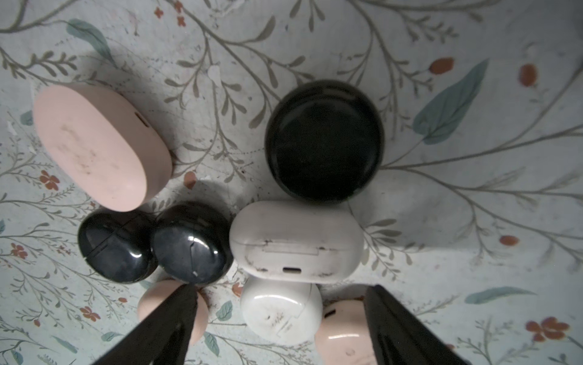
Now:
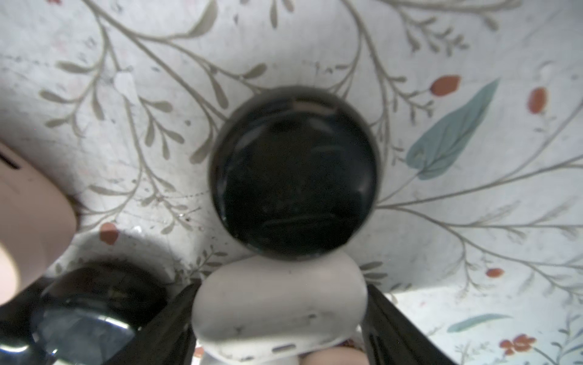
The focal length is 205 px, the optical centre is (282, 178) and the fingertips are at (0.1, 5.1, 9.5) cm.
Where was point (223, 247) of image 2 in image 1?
[266, 195]
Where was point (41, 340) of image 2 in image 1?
[154, 250]
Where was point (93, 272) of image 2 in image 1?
[183, 206]
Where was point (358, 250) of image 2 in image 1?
[374, 207]
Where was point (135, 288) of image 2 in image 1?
[212, 219]
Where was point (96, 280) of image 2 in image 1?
[187, 211]
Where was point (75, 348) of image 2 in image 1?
[175, 258]
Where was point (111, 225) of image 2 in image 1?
[192, 174]
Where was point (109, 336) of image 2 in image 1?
[196, 252]
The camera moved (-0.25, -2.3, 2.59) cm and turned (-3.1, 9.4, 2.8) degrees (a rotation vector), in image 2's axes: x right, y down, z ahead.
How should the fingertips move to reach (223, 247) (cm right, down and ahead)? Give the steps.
Match in image 1: (266, 195)
Lens distortion: small
Without the rotation = (266, 195) rotated by (3.1, -9.4, -2.8) degrees = (232, 186)
Parallax in y = 186 - 247 = -61 px
Pixels from centre = 186 - 178 = 8 px
Depth = (focal length * move down - pixels from centre * move ahead) / parallax = (205 * (-2.3) - 8 * 2.59) / (-61) = (-471.5 - 20.72) / (-61) = -492.22 / (-61) = 8.1 cm
Right of the camera ~ -2.3 cm
Down from the camera ~ 2.5 cm
From the fingertips = (right, down, depth) - fingertips = (-2.3, 2.5, 8.1) - (0.1, 5.1, 9.5) = (-2.4, -2.6, -1.4) cm
Between the fingers? no
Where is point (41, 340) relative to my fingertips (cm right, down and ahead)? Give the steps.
Match in image 1: (154, 250)
Lens distortion: small
Without the rotation = (154, 250) rotated by (3.1, -9.4, -2.8) degrees = (109, 254)
Parallax in y = 254 - 340 = -86 px
Pixels from centre = 254 - 178 = 76 px
Depth = (focal length * move down - pixels from centre * move ahead) / parallax = (205 * (-2.3) - 76 * 2.59) / (-86) = (-471.5 - 196.84) / (-86) = -668.34 / (-86) = 7.8 cm
Right of the camera ~ -9.2 cm
Down from the camera ~ 5.7 cm
From the fingertips = (right, down, depth) - fingertips = (-9.2, 5.7, 7.8) - (0.1, 5.1, 9.5) = (-9.3, 0.6, -1.7) cm
Between the fingers? no
